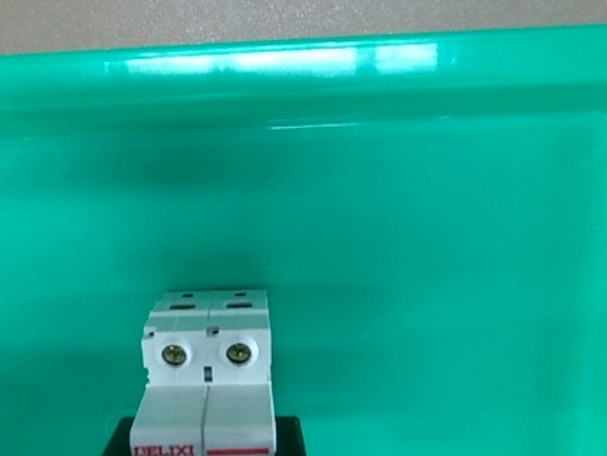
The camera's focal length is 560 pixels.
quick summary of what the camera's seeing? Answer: A white two-section electrical module with two screw terminals and red markings sits at the bottom of the view, against a shiny green tray or bin.
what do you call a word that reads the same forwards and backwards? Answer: It's called a palindrome.
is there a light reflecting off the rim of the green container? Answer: Yes, there are bright reflections along its rim.
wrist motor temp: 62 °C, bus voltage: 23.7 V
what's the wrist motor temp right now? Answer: The wrist motor is at 62 °C.
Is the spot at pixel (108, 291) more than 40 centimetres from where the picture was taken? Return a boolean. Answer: False
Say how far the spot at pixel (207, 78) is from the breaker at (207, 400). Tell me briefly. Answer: Just about 9.0 centimetres.
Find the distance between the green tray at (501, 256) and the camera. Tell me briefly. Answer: Maybe 19.8 centimetres.
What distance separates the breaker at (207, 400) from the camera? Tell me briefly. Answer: Roughly 14.8 centimetres from the viewpoint.
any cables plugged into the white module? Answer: No, there are no cables visible on it.
